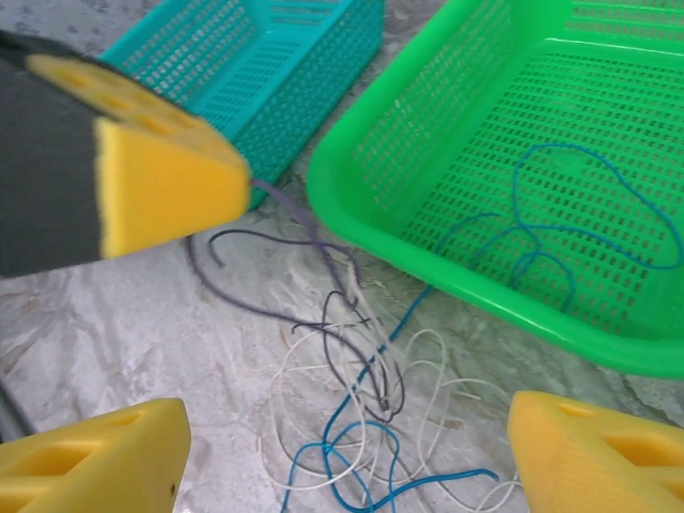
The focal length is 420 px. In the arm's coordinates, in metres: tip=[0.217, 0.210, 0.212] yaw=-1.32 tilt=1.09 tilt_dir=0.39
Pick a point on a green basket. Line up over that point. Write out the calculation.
Green basket: pixel (502, 77)
Going straight down, the gripper lands at: (431, 502)
Error right in the picture ~ 0.121 m
Error up in the picture ~ 0.358 m
Picture right, in the arm's axes = (cos(yaw), sin(yaw)) = (cos(-1.32), sin(-1.32)) = (0.248, -0.969)
Picture up, in the arm's axes = (-sin(yaw), cos(yaw)) = (0.969, 0.248)
Move = error right * picture right + error up * picture up = 0.121 * (0.248, -0.969) + 0.358 * (0.969, 0.248) = (0.377, -0.028) m
New position = tip + move = (0.217, 0.210) + (0.377, -0.028) = (0.594, 0.182) m
Length of the move = sqrt(0.377**2 + (-0.028)**2) = 0.378 m
Already lined up (within 0.02 m)? 0.378 >= 0.02, so no
